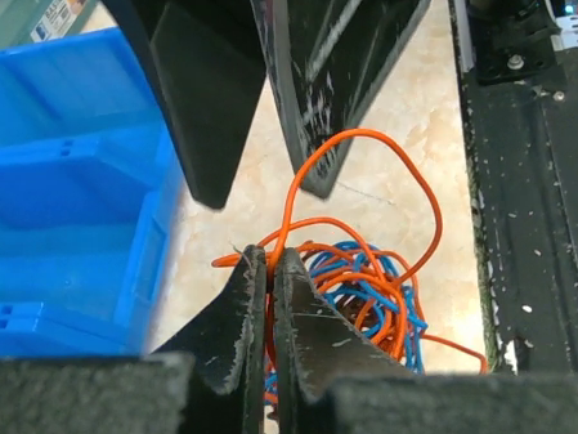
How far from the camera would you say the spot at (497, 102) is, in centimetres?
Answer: 50.6
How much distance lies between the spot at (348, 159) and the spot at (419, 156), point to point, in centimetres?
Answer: 6.5
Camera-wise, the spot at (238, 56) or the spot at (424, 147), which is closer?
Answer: spot at (238, 56)
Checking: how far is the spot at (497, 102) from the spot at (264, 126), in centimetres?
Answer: 22.5
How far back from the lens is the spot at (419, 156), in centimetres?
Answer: 50.3
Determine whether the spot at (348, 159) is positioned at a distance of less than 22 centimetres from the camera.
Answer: Nope
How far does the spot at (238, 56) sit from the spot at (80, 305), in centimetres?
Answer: 36.8
